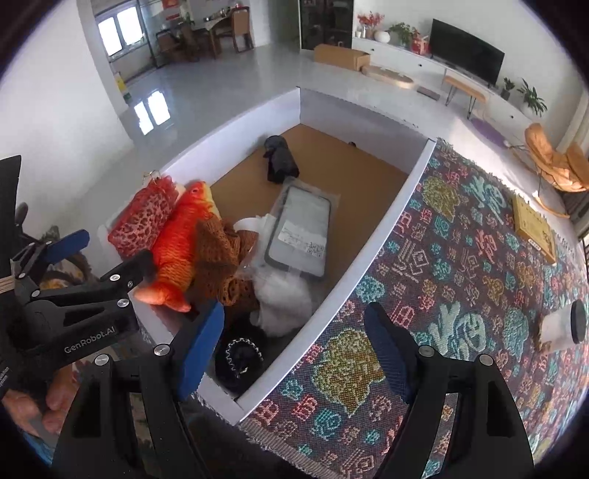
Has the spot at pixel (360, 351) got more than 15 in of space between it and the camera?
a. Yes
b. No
b.
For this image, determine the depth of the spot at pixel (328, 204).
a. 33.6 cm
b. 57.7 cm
a.
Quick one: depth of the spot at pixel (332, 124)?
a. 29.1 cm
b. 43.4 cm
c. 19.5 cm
b.
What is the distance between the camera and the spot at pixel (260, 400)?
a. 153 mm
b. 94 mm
a.
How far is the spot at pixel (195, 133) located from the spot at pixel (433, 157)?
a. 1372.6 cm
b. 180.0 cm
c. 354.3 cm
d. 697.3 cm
b.
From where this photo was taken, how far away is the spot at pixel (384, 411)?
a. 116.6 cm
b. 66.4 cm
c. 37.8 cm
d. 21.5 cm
d.
